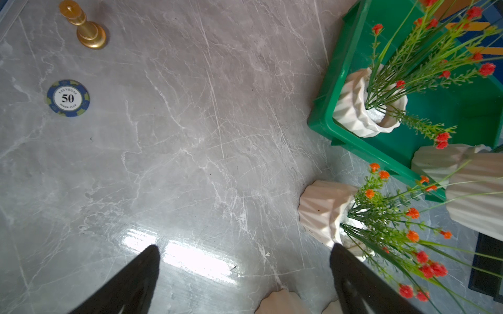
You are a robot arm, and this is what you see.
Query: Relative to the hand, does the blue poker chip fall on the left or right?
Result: Left
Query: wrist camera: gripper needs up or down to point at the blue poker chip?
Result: Up
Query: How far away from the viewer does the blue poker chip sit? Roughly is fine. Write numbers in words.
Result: Twenty centimetres
